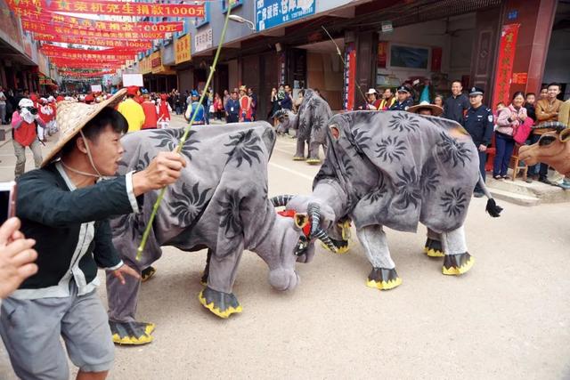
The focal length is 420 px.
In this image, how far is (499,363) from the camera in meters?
2.34

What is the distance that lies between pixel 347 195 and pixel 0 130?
495 inches

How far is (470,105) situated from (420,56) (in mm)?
5951

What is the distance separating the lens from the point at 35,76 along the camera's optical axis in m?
32.3

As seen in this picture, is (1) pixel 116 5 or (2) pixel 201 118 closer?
(2) pixel 201 118

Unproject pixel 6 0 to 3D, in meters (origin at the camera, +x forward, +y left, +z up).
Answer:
(11.15, 7.38, 5.03)

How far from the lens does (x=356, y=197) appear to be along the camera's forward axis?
3.37m

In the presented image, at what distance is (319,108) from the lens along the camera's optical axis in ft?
26.7

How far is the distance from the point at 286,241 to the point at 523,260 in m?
2.40

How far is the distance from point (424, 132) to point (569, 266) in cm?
186

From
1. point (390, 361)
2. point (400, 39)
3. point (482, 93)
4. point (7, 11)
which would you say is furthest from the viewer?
point (7, 11)

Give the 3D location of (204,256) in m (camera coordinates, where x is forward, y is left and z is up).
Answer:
(3.88, 0.74, -0.62)

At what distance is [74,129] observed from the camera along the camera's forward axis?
145 centimetres

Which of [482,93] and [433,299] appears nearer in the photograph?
[433,299]

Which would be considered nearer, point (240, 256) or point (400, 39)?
point (240, 256)

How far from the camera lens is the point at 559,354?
241 cm

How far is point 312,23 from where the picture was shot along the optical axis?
11.4 m

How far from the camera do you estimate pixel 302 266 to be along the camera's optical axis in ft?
12.0

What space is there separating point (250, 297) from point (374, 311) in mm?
892

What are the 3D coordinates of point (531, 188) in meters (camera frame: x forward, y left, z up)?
(5.95, -3.48, 0.03)

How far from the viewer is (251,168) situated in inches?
101

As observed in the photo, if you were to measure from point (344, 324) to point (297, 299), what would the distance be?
451 mm

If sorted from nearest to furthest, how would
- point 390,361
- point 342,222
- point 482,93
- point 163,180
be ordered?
point 163,180 → point 390,361 → point 342,222 → point 482,93
